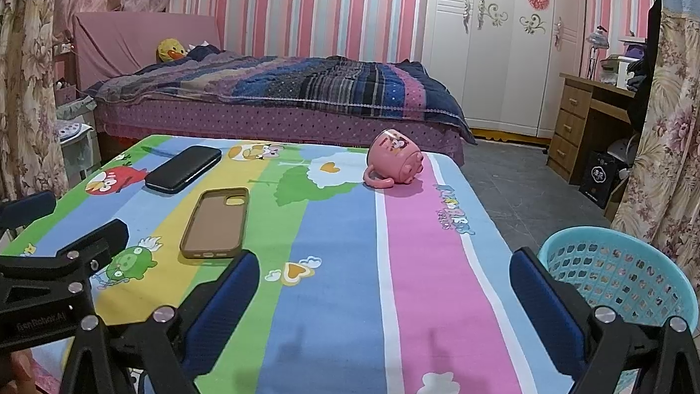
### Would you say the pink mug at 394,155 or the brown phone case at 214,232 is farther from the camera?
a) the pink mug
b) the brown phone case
a

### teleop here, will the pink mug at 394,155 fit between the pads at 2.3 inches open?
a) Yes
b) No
b

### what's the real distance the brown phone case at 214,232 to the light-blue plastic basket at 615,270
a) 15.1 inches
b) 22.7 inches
b

